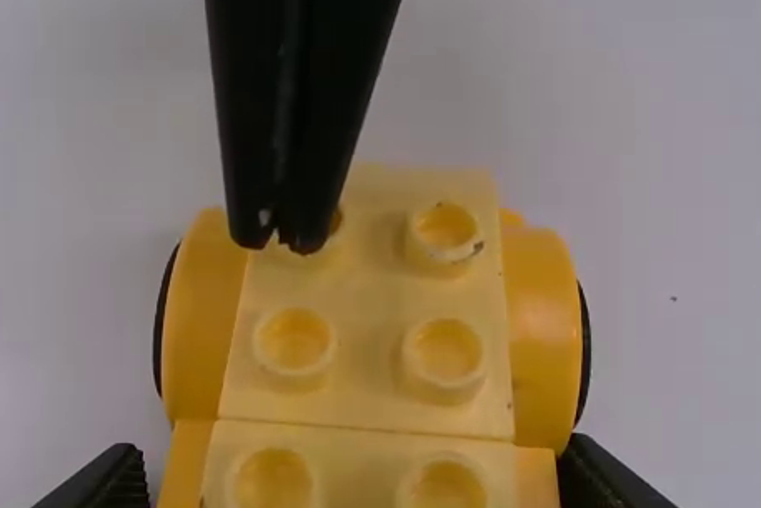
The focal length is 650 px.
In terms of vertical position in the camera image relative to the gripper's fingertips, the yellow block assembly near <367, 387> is further up.
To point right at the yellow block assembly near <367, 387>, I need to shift 0 inches to the right and 1 inch up.
